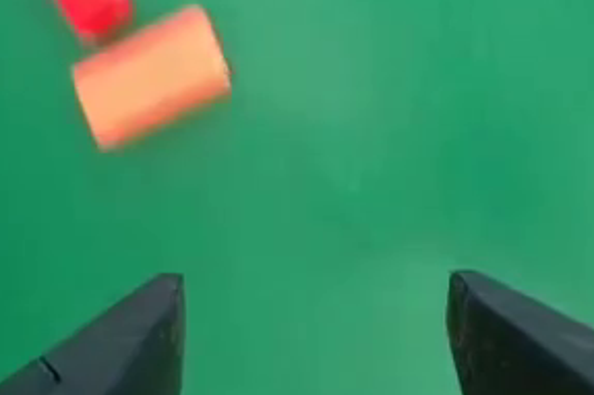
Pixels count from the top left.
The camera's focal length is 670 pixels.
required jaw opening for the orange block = 1.8 in
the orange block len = 2.8 in
